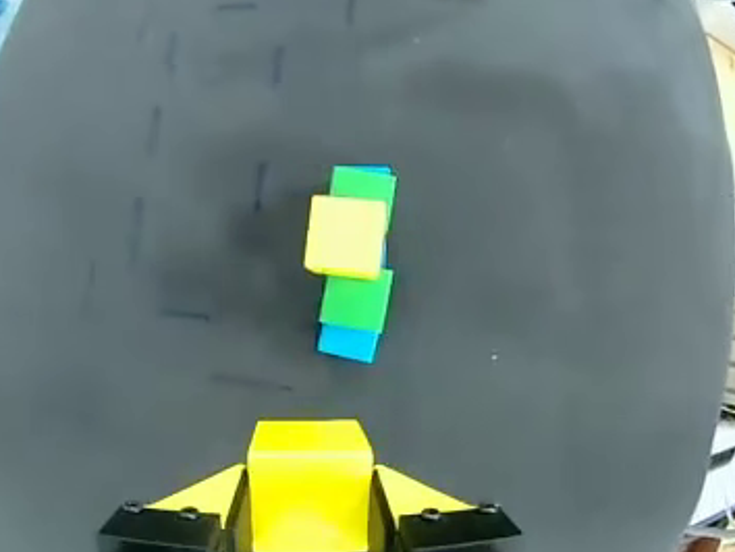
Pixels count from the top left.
(1) Along the viewing direction, how far away is the yellow cube @ (310,484)?
Solution: The scene depth at the yellow cube @ (310,484) is 10.5cm.
(2) Calculate the distance from pixel (464,208) to pixel (401,277).
Solution: The actual distance between pixel (464,208) and pixel (401,277) is close to 5.9cm.
(3) Need depth of pixel (401,277) from the camera.
Solution: The distance from the camera to pixel (401,277) comes out to 26.4cm.
(4) Depth to pixel (15,254), please.
Solution: From the lens, pixel (15,254) is about 25.8cm away.
